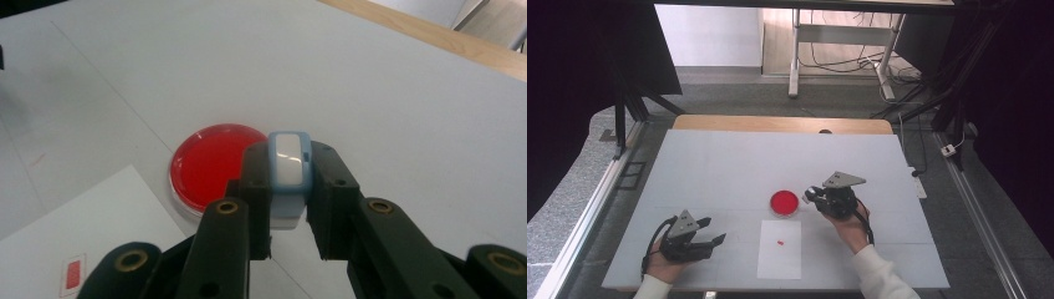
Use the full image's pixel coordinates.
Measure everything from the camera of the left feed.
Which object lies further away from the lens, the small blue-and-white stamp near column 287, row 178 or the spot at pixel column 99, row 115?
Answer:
The spot at pixel column 99, row 115
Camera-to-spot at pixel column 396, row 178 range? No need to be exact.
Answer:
About 198 mm
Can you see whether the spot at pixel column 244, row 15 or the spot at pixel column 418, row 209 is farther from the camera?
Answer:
The spot at pixel column 244, row 15
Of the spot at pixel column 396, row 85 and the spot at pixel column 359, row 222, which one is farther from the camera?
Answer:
The spot at pixel column 396, row 85
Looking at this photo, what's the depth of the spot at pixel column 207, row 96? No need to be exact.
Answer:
About 259 mm
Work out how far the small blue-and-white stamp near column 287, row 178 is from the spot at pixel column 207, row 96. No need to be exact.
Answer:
About 192 mm
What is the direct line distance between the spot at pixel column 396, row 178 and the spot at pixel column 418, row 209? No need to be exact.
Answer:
About 26 mm
